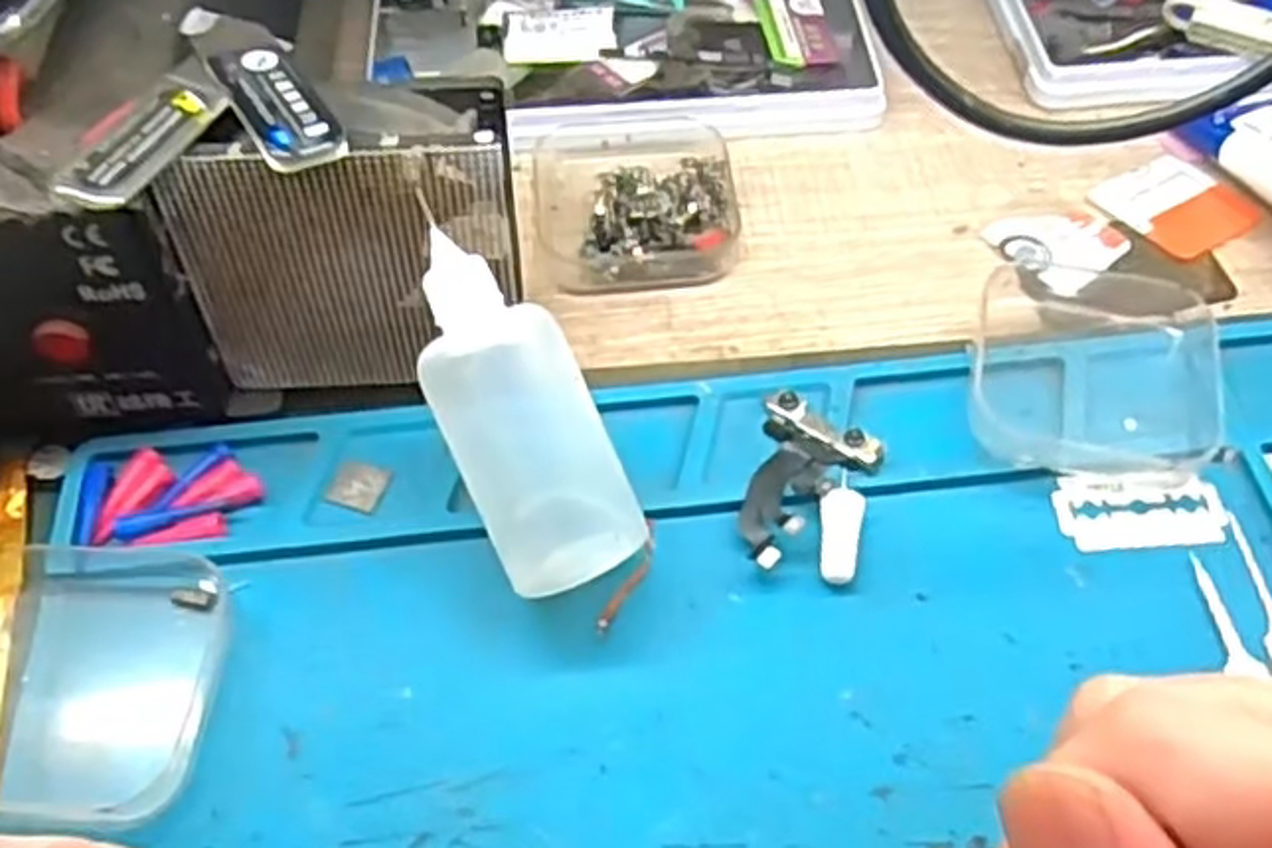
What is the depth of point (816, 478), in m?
0.30
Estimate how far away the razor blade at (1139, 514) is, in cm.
30.0
